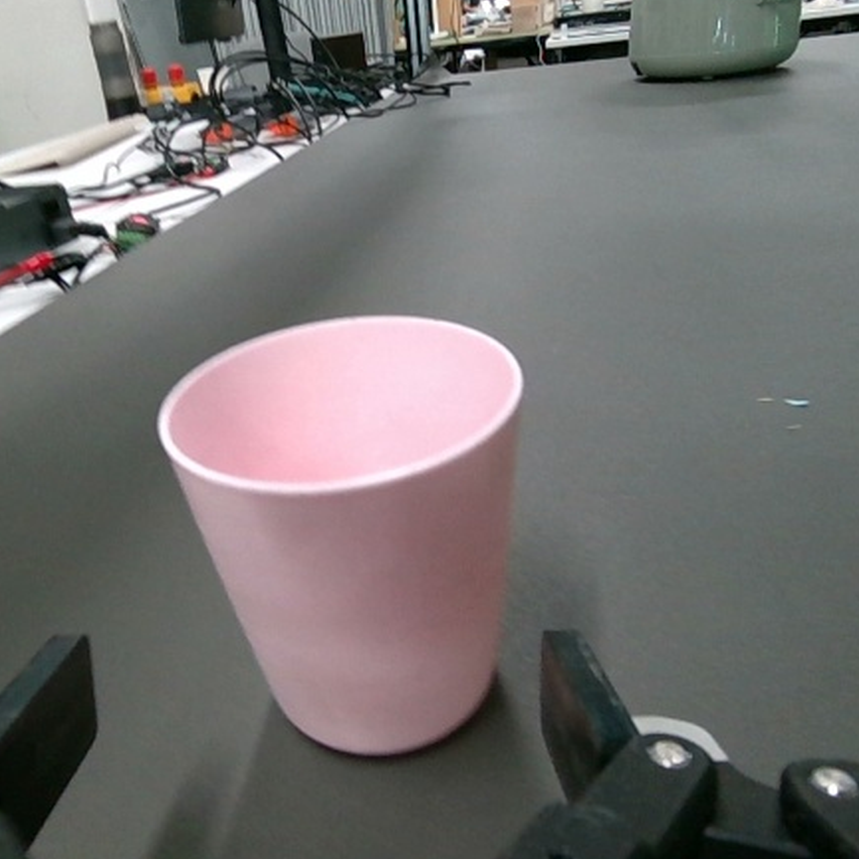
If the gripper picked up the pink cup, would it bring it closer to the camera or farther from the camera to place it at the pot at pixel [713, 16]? farther
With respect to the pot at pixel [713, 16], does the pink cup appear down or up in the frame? down
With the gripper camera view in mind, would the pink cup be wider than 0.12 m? no
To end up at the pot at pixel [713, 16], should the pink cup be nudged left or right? right
